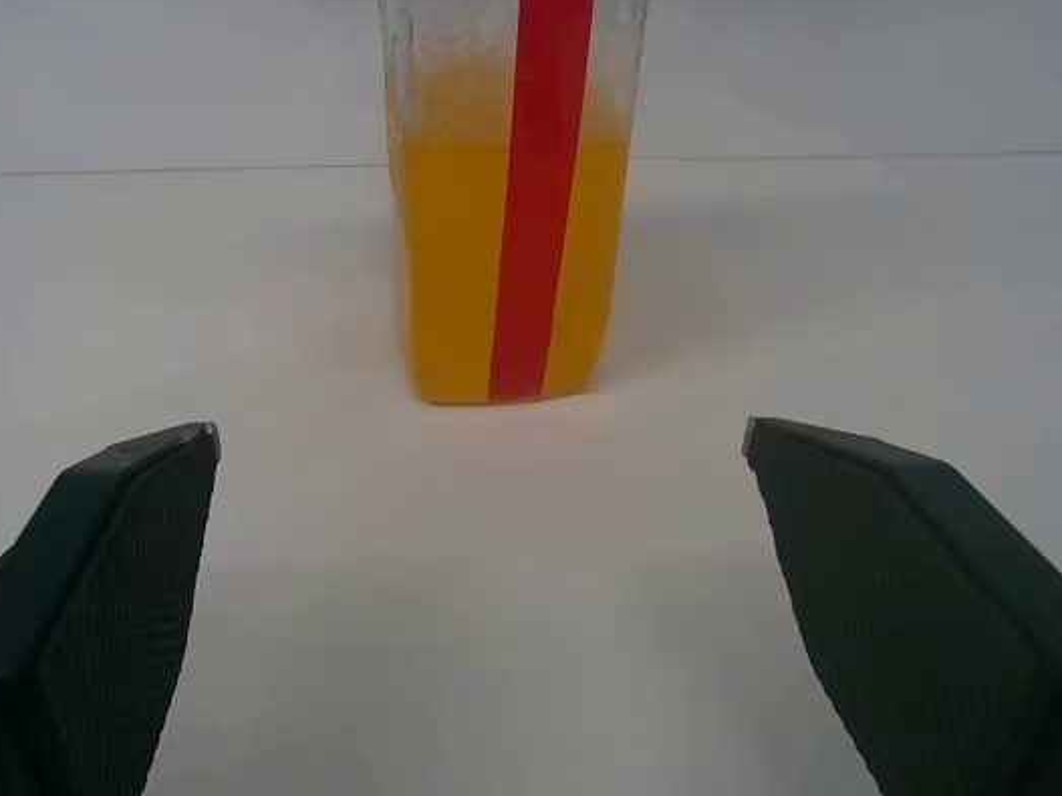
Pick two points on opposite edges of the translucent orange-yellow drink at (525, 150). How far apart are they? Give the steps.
Actual size ~ 4.5 cm
Edges: (389, 150), (629, 150)
Size in pixels = 629 - 389 = 240 px
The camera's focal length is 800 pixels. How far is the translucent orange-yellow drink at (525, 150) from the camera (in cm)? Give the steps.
Depth = focal length * actual size / size in pixels = 800 * 4.5 / 240 = 15.0 cm
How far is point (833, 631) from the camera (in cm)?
8.2
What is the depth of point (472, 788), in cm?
10.9
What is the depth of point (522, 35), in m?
0.136
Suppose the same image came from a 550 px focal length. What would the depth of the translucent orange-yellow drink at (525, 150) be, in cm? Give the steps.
Depth = focal length * actual size / size in pixels = 550 * 4.5 / 240 = 10.3 cm
